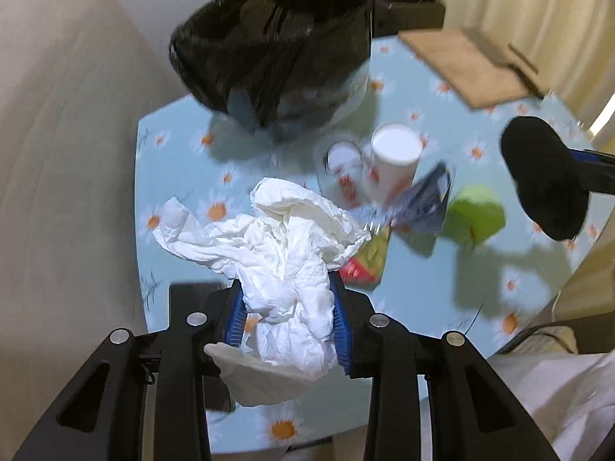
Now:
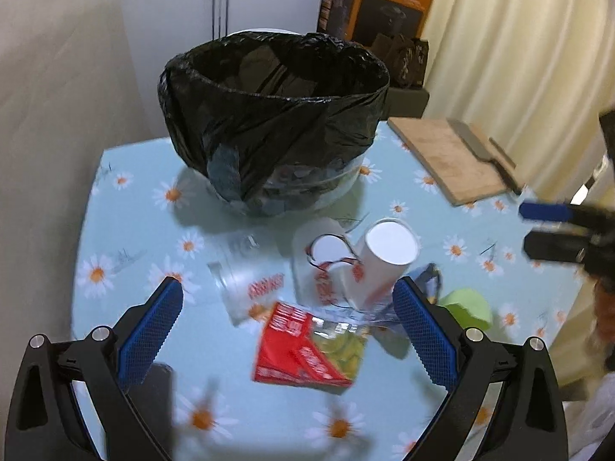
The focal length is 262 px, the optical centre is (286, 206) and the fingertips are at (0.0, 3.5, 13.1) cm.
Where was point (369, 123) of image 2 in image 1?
[357, 41]
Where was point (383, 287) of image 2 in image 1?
[396, 188]
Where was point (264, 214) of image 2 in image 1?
[286, 137]
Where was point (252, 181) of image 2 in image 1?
[265, 112]
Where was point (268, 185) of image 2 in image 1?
[285, 112]
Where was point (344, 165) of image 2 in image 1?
[341, 82]
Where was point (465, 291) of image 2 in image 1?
[476, 187]
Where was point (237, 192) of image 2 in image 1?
[257, 123]
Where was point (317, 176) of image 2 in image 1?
[323, 96]
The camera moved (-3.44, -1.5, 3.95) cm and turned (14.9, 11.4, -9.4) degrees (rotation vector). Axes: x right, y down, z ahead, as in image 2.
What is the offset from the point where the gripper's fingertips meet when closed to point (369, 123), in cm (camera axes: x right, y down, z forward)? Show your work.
Same point in image 1: (357, 41)
Lens distortion: too large to triangulate
Depth by eye ≈ 23.3 cm
Right of the camera ≈ 8.0 cm
Down from the camera ≈ -8.0 cm
Offset = (right, down, depth) - fingertips = (8.0, -8.0, 23.3) - (0.0, 3.5, 13.1) = (8.0, -11.5, 10.2) cm
Would closing now pinch that exact spot? no
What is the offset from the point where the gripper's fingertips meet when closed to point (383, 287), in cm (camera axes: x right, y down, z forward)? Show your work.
Same point in image 1: (396, 188)
Lens distortion: small
Corrected for the turn = (396, 188) rotated by (-14.9, -11.4, 9.4) degrees = (336, 269)
Shift in x = 336 - 383 = -47 px
Pixels from centre = 336 - 286 = 50 px
Depth = (focal length · move right - pixels from centre · move ahead) / shift = (262 · (-3.44) - 50 · 3.95) / (-47) = (-901.28 - 197.5) / (-47) = -1098.78 / (-47) = 23.4 cm
Right of the camera ≈ 9.4 cm
Down from the camera ≈ 7.9 cm
Offset = (right, down, depth) - fingertips = (9.4, 7.9, 23.4) - (0.0, 3.5, 13.1) = (9.4, 4.4, 10.3) cm
Would closing now pinch that exact spot? no
